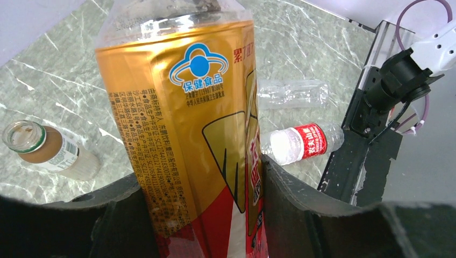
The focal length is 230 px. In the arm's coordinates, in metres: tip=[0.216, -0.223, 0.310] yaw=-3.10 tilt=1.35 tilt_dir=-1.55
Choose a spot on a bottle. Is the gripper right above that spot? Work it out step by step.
Bottle: pixel (44, 148)
Spot straight below the gripper: (217, 157)
Offset right in the image ≈ -0.219 m
Offset up in the image ≈ 0.058 m
Image right, in the arm's axes = (cos(yaw), sin(yaw)) = (cos(-3.10), sin(-3.10)) = (-0.999, -0.042)
Image up, in the arm's axes = (-sin(yaw), cos(yaw)) = (0.042, -0.999)
Move = offset right × image right + offset up × image up = -0.219 × (-0.999, -0.042) + 0.058 × (0.042, -0.999) = (0.221, -0.049) m
Target = tip + move = (0.216, -0.223) + (0.221, -0.049) = (0.437, -0.272) m
Distance to move = √(0.221² + (-0.049)²) = 0.226 m
Lined up (within 0.02 m)? 0.226 ≥ 0.02, so no
